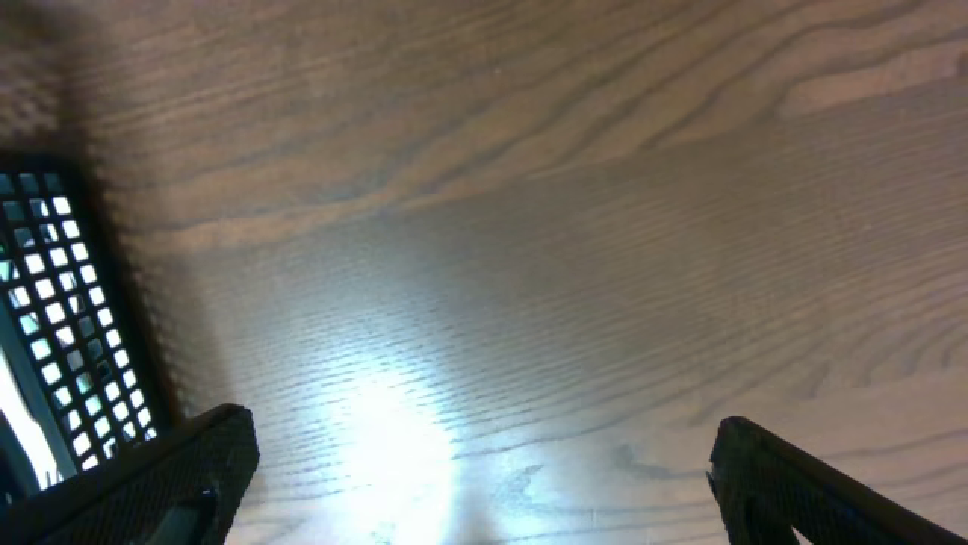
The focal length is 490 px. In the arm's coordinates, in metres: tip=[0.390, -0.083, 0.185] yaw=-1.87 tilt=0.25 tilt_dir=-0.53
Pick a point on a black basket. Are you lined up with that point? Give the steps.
Black basket: pixel (71, 341)
Spot straight below the gripper: (461, 267)
Error right in the picture ≈ -0.189 m
Error up in the picture ≈ -0.026 m
Picture right, in the arm's axes = (cos(yaw), sin(yaw)) = (cos(-1.87), sin(-1.87)) = (-0.295, -0.956)
Picture up, in the arm's axes = (-sin(yaw), cos(yaw)) = (0.956, -0.295)
Move = error right × picture right + error up × picture up = -0.189 × (-0.295, -0.956) + (-0.026) × (0.956, -0.295) = (0.031, 0.188) m
Target = tip + move = (0.390, -0.083) + (0.031, 0.188) = (0.421, 0.105) m
Distance to move = √(0.031² + 0.188²) = 0.191 m
Lined up (within 0.02 m)? 0.191 ≥ 0.02, so no
